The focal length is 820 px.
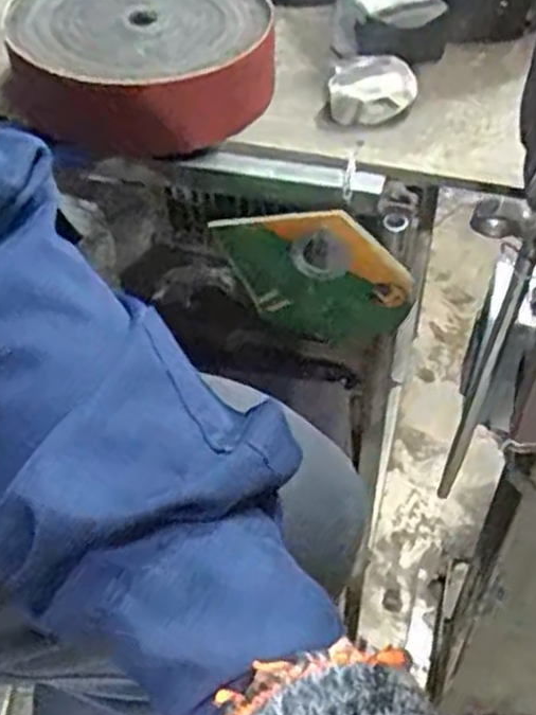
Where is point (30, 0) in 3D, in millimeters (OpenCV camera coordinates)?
(-155, -234, 570)

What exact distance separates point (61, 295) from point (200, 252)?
26.9 centimetres

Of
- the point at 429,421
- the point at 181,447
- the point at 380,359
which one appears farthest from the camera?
the point at 429,421

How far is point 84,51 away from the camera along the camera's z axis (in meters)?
0.536

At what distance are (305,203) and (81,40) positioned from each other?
0.178 m

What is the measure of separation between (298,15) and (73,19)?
17.4cm

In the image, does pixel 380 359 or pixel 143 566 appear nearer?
pixel 143 566

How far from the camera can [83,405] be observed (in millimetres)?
280

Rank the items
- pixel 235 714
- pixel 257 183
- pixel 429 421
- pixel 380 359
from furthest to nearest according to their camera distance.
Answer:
pixel 429 421 > pixel 380 359 > pixel 257 183 > pixel 235 714

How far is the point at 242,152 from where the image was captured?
543mm

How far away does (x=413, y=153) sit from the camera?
52.9 centimetres

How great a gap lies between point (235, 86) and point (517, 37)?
0.805ft

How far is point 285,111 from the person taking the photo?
56.8 centimetres

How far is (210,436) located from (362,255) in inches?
9.81

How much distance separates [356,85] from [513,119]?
0.347ft

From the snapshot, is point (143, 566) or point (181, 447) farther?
point (181, 447)

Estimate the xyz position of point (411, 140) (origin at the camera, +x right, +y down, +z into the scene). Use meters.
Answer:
(0.093, -0.139, 0.535)

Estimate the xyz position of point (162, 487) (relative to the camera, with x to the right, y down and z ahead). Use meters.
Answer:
(-0.035, 0.043, 0.274)

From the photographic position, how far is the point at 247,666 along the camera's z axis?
0.250 meters

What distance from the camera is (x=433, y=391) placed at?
53.30 inches

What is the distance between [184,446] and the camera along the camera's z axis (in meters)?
0.291

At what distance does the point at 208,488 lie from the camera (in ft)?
0.916

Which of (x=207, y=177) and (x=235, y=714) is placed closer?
(x=235, y=714)
